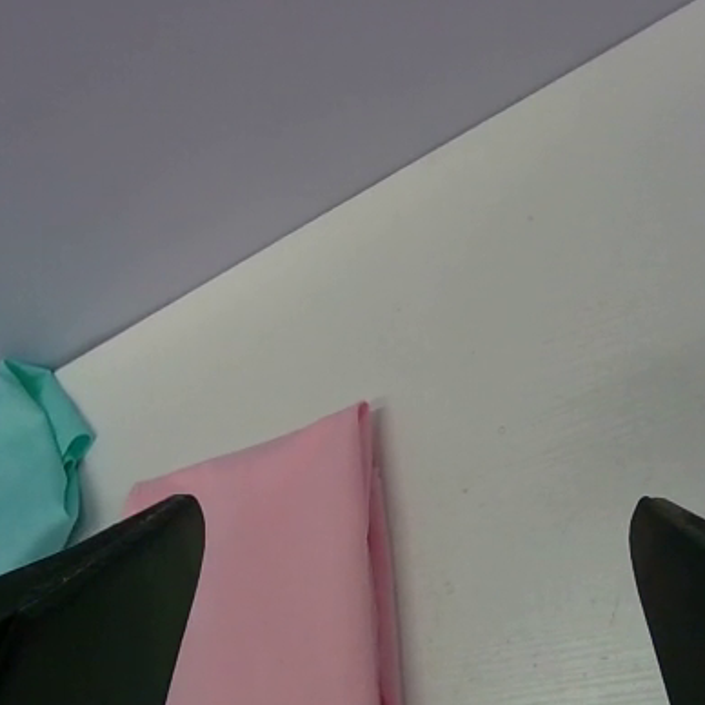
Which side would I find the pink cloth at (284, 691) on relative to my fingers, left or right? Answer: Left!
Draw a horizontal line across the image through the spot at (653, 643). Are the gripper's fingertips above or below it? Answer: Above
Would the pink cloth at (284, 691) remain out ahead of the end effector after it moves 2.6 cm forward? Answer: Yes
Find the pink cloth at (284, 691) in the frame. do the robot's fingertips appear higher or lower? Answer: Higher
